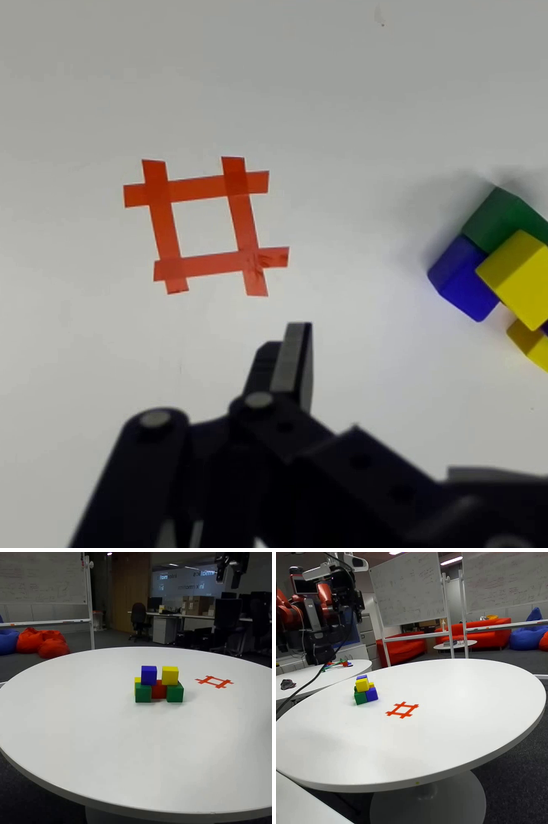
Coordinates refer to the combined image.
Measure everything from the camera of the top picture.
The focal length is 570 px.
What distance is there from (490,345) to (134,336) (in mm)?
331

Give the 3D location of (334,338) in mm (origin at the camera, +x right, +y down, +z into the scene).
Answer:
(57, 59, 525)

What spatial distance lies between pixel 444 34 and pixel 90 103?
0.936 ft

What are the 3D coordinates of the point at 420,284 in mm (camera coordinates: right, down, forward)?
(134, 9, 506)

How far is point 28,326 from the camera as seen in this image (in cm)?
53.0

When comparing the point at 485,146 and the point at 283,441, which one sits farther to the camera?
the point at 485,146

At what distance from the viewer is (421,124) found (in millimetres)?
463

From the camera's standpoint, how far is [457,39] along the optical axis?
0.441m

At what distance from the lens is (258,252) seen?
1.644ft

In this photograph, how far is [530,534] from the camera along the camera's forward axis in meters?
0.071

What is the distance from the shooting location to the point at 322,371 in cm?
53.6

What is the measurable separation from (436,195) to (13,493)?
49.0 centimetres

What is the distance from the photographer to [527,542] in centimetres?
6.8

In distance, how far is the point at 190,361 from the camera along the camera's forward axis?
0.536 meters

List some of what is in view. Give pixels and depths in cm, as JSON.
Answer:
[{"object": "red tape square", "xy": [164, 228], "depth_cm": 49.8}, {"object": "yellow block", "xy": [536, 284], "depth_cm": 39.5}]

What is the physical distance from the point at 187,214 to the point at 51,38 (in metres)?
0.163

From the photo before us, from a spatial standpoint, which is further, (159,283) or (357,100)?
(159,283)

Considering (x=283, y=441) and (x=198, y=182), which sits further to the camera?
(x=198, y=182)
